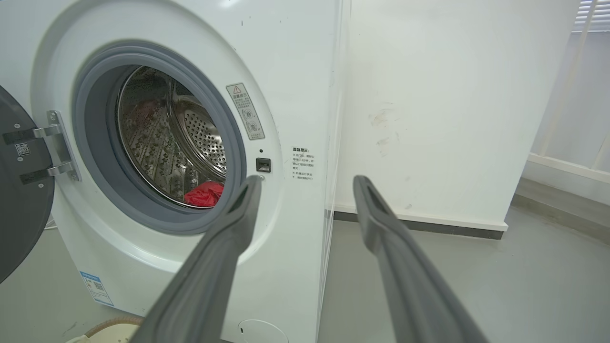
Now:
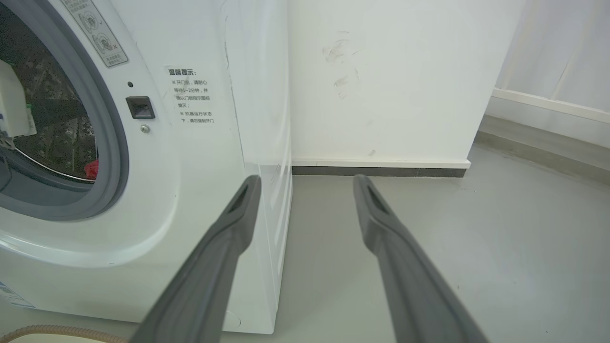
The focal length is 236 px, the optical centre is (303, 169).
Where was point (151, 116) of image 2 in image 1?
[268, 170]
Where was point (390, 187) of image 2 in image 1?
[425, 241]
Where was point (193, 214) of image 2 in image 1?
[279, 240]
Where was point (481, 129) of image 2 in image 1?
[519, 193]
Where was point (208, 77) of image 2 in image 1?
[316, 154]
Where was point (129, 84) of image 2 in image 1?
[260, 150]
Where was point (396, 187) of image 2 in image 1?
[432, 242]
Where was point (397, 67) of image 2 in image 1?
[435, 134]
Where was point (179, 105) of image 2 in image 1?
[293, 167]
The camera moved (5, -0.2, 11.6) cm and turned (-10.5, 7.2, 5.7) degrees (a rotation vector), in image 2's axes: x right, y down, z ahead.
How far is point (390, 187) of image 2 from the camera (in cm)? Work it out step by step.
Match in image 1: (425, 241)
Lens distortion: small
Corrected for the turn = (425, 241) rotated by (10.5, -7.2, -5.7) degrees = (390, 183)
Parallax in y = 183 - 187 = -4 px, too small to triangulate
Depth by eye ≈ 88.2 cm
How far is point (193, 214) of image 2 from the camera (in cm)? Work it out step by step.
Match in image 1: (279, 240)
Lens distortion: small
Corrected for the turn = (279, 240) rotated by (10.5, -7.2, -5.7) degrees = (255, 199)
Parallax in x = 255 - 193 = 62 px
Pixels from centre = 255 - 303 = -48 px
Depth = (focal length × move right - pixels from centre × move ahead) / parallax = (236 × 5 - (-48) × 11.6) / 62 = (1180 - (-556.8)) / 62 = 1736.8 / 62 = 28.0 cm
